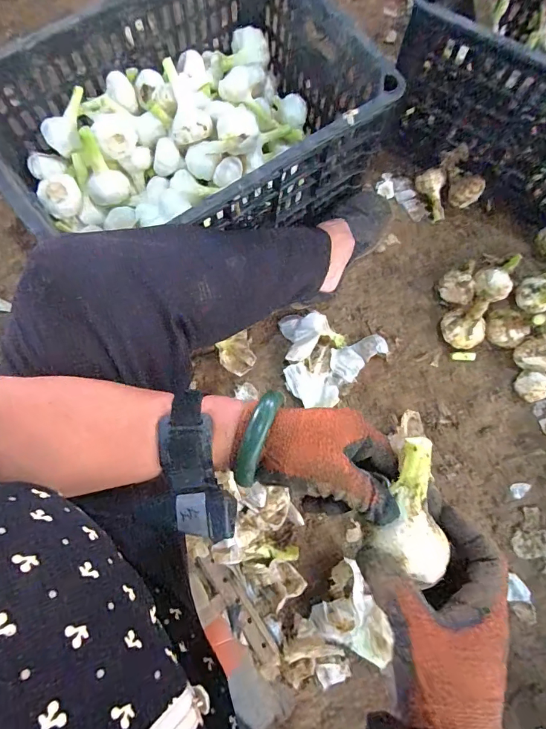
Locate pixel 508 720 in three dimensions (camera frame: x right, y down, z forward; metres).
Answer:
(0.303, 0.457, 0.514)

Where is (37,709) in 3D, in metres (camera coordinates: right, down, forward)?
(-0.083, 0.121, 0.141)

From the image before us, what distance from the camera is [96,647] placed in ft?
0.550

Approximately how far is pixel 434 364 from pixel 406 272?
0.507ft

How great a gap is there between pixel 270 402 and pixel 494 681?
0.672ft

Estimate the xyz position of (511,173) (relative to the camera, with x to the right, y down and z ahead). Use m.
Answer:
(0.362, -0.289, 0.607)

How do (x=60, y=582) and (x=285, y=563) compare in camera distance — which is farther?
(x=285, y=563)

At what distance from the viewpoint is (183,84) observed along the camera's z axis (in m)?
0.533

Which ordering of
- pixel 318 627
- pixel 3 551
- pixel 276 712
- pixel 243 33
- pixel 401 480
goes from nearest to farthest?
pixel 3 551 → pixel 401 480 → pixel 276 712 → pixel 318 627 → pixel 243 33

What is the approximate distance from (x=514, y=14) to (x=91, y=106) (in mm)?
672

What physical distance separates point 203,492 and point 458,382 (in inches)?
18.32

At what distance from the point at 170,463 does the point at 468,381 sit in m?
0.491

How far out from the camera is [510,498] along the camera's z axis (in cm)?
56.9

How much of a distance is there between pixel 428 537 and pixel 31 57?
2.099 ft

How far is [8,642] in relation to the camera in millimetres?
145

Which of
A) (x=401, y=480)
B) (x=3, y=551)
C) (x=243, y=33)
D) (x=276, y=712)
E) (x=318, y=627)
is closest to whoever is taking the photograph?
(x=3, y=551)

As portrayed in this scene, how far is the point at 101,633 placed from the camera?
0.564 ft

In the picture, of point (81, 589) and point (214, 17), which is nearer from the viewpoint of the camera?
point (81, 589)

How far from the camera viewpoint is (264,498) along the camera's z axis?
0.556 metres

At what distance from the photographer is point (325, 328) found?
0.613 m

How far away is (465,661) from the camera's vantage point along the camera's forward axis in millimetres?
223

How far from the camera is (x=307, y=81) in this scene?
580 millimetres

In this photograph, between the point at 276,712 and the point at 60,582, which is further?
the point at 276,712
